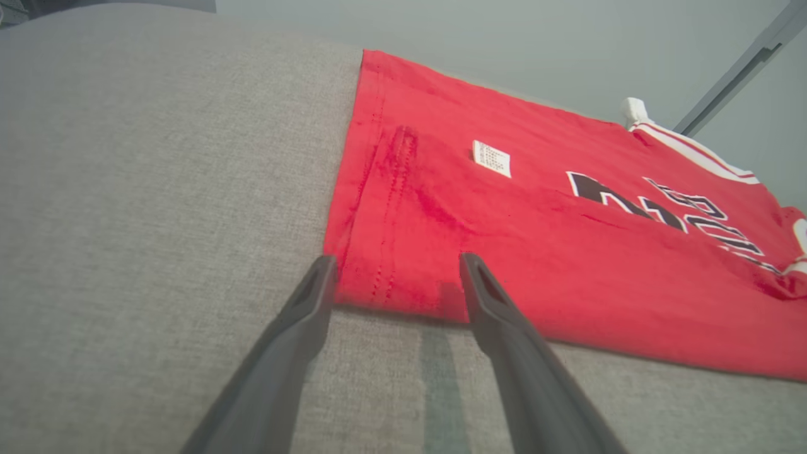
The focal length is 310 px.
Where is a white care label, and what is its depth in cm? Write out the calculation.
Pixel: (492, 158)
Endpoints: (473, 150), (509, 166)
Apparent span = sqrt((509 - 473)^2 + (166 - 150)^2) = 39 px
True span ≈ 2.4 cm
Distance from the camera = focal length * true span / apparent span = 310 * 2.4 / 39 = 19.1 cm
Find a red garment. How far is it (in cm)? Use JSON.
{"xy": [632, 285], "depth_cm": 14.4}
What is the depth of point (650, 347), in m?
0.128
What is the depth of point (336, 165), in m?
0.161
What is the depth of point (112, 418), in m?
0.079
